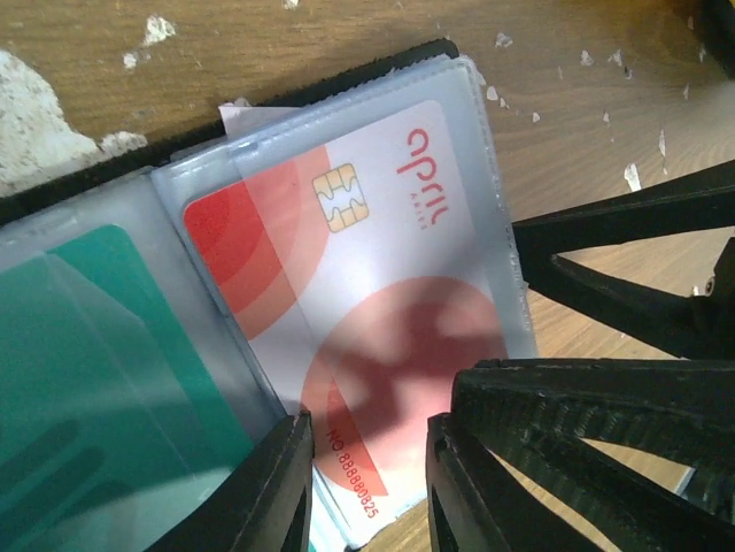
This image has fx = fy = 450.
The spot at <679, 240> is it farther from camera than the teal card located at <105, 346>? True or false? true
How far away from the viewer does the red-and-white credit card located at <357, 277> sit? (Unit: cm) 9.3
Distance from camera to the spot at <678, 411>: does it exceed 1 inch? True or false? true
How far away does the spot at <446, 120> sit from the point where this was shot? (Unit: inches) 3.9
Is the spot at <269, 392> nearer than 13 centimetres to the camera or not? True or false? true
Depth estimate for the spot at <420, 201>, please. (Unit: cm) 9.7
